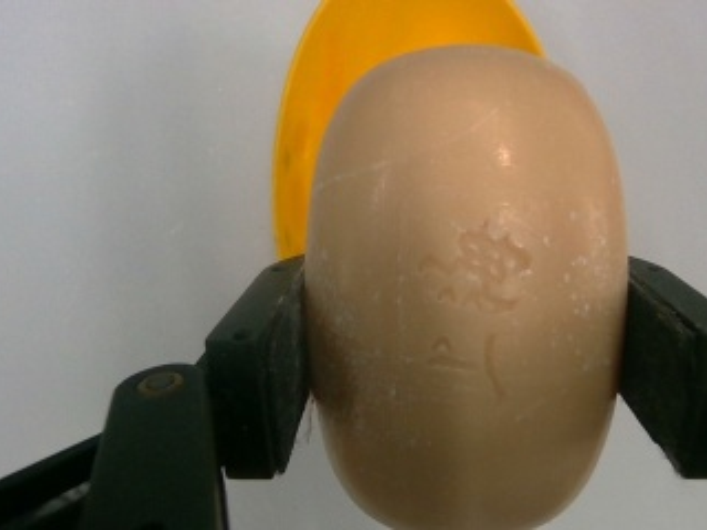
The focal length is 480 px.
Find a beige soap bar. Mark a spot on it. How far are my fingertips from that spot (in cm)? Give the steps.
Where the fingertips would meet: pixel (459, 292), depth ≈ 11.2 cm
Beige soap bar: pixel (465, 257), depth ≈ 7.1 cm
Forward = object depth − fingertip depth = 7.1 − 11.2 = -4.1 cm
Right of the fingertips ≈ -0.2 cm
Down from the fingertips ≈ -0.8 cm
Total distance = √(forward² + right² + down²) = √((-4.1)² + (-0.2)² + (-0.8)²) = 4.2 cm
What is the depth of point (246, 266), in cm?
17.1
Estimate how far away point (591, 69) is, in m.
0.182
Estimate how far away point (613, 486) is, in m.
0.178
